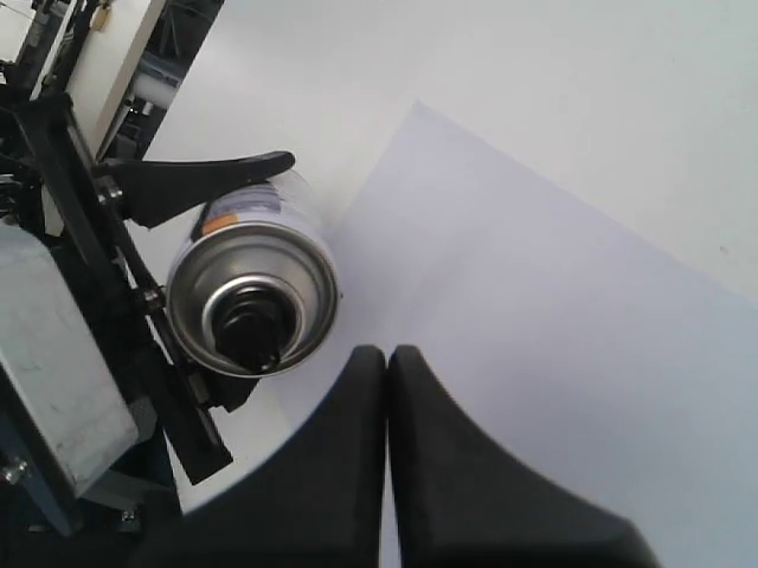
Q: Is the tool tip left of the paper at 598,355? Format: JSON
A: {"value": true}
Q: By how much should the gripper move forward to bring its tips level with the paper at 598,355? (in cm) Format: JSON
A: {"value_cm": 9.7}
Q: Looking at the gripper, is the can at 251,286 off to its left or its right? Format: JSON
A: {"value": "left"}
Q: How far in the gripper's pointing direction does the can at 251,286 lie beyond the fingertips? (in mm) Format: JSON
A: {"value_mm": 65}
